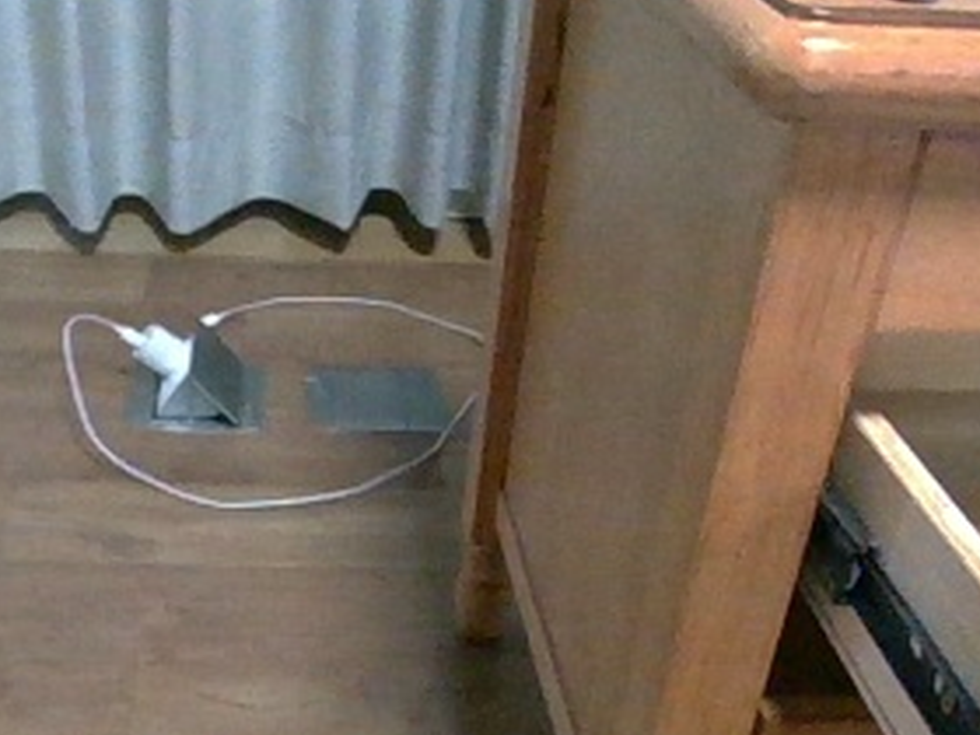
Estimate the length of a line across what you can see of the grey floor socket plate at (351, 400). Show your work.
True size ≈ 12.2 cm
Edges: (309, 400), (446, 400)
Apparent size = 446 − 309 = 137 px
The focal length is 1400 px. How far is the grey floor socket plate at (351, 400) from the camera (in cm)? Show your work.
Depth = focal length × true size ÷ apparent size = 1400 × 12.2 ÷ 137 = 124.7 cm
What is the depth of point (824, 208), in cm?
38.6
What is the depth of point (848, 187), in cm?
38.2
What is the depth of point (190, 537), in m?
1.060
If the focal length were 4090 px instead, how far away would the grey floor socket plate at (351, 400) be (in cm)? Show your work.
Depth = focal length × true size ÷ apparent size = 4090 × 12.2 ÷ 137 = 364.2 cm
